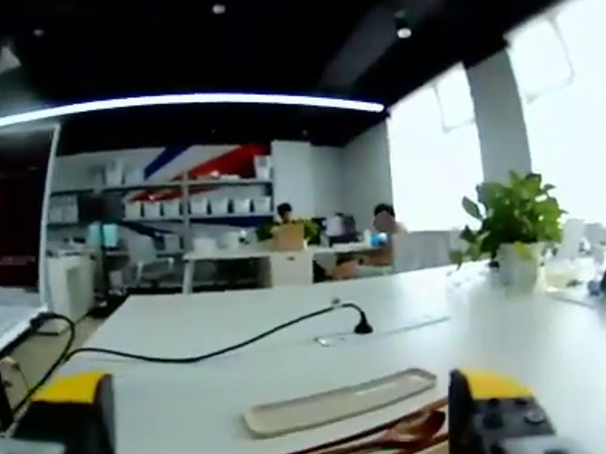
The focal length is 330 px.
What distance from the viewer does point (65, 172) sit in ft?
14.210

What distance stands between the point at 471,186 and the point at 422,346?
122.38 inches

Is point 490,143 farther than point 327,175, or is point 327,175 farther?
point 327,175

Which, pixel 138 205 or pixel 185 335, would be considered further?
pixel 138 205

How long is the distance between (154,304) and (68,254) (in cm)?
313.9

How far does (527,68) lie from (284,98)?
2772mm

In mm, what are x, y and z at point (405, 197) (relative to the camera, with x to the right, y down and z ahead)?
(1389, -400, 4243)

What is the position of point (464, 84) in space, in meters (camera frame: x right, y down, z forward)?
(1.784, -1.557, 2.997)

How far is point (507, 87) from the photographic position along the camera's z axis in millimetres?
2373

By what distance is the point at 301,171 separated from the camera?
5.524 m

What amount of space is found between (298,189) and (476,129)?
3.230 meters

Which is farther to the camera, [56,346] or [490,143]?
[490,143]

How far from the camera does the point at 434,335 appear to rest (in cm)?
54.2

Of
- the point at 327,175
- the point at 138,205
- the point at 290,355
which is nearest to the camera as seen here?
the point at 290,355

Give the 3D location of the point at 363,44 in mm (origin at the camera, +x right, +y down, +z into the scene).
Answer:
(628, -1830, 2851)

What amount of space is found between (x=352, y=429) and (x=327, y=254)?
328.7cm

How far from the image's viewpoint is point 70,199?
4264 mm

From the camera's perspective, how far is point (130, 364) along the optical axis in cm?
42.5

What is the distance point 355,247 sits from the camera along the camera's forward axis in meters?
3.207

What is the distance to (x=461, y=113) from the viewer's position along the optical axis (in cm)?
312.8

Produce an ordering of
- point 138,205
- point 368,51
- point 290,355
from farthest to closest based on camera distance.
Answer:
1. point 138,205
2. point 368,51
3. point 290,355

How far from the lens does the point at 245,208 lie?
5.114 metres

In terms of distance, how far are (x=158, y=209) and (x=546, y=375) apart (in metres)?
5.050
